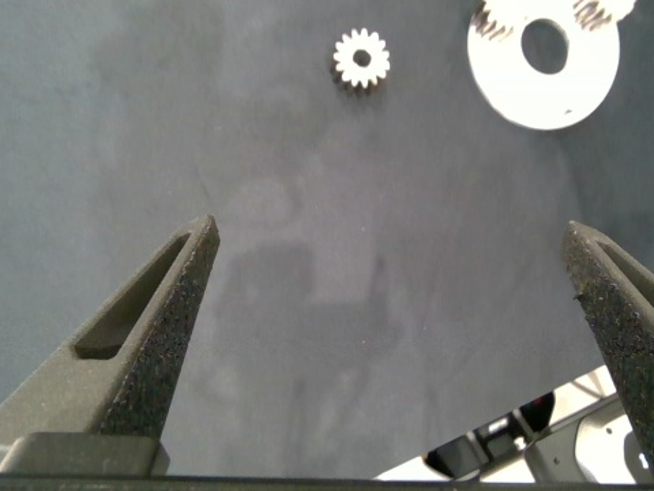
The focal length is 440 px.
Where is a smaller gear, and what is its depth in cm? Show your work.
Position in the image: (360, 67)
Opposite edges: (334, 62), (388, 62)
Apparent size = 388 − 334 = 54 px
True size ≈ 4.1 cm
Distance = focal length × true size ÷ apparent size = 440 × 4.1 ÷ 54 = 33.4 cm
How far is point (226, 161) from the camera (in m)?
0.336
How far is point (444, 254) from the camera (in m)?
0.370
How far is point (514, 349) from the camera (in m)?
0.383
